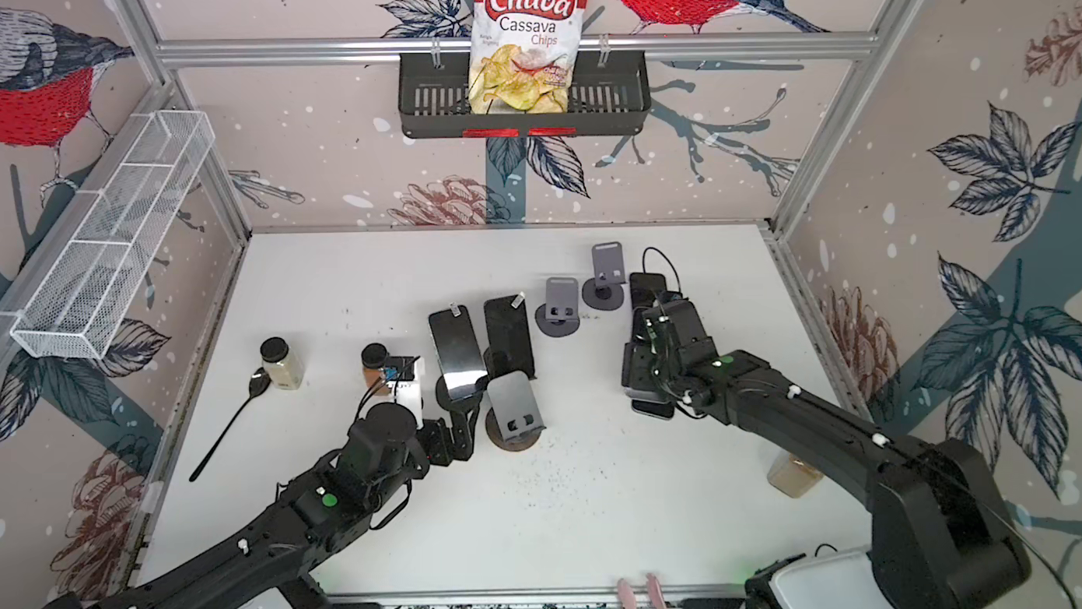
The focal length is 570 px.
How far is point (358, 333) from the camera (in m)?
1.065
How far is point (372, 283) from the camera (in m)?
1.143
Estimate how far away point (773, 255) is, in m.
1.215
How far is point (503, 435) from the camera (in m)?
0.874
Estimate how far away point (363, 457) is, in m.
0.592
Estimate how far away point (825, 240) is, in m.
1.130
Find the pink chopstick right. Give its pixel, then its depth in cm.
(654, 589), 79.5 cm
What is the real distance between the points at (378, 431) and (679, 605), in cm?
51.0
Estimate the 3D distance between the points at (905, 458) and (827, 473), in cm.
6.8
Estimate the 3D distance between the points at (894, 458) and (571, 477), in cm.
49.1
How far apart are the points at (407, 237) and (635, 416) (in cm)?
61.7
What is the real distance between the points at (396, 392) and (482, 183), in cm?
61.8
